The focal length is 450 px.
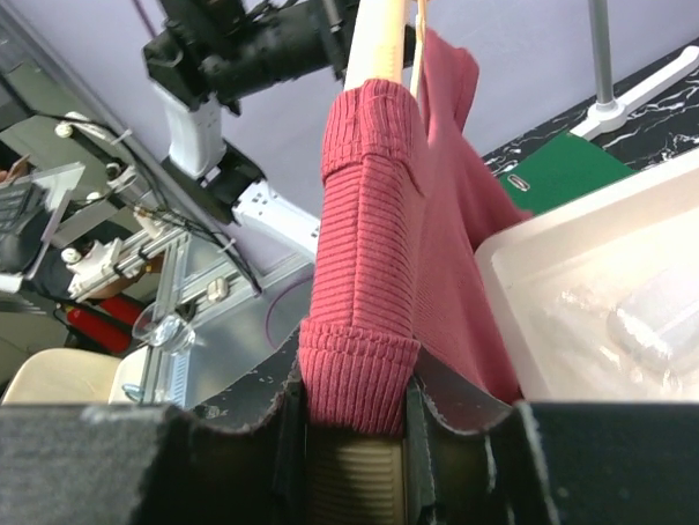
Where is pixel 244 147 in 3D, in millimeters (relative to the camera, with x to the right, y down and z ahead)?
(-187, -204, 808)

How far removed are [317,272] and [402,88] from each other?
45 millimetres

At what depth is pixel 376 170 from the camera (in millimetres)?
95

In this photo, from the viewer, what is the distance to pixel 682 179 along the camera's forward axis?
29.0 cm

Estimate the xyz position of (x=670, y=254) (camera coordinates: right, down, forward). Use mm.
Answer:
(208, -5, 286)

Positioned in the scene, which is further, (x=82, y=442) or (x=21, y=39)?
(x=21, y=39)

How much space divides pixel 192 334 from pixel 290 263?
0.247 metres

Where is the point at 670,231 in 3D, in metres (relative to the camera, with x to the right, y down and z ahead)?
(0.215, -0.021, 0.296)

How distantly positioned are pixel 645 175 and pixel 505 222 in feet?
0.317

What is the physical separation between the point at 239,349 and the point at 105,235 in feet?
2.752

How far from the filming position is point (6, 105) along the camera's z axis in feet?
1.892

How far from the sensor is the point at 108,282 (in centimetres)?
134.5

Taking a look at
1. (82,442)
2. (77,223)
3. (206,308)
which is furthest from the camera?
(206,308)

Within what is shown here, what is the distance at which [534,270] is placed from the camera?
0.319 meters

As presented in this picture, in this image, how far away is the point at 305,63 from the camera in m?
0.394

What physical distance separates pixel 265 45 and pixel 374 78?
1.042 feet

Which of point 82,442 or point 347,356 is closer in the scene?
point 82,442

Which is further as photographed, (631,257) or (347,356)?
(631,257)

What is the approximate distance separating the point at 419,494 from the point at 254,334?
80.2cm

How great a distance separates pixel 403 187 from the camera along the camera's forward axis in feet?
0.320

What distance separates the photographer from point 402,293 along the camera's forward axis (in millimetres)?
93

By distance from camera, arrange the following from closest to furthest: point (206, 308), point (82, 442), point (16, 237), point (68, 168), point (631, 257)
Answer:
point (82, 442) → point (631, 257) → point (16, 237) → point (68, 168) → point (206, 308)

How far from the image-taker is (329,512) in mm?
89
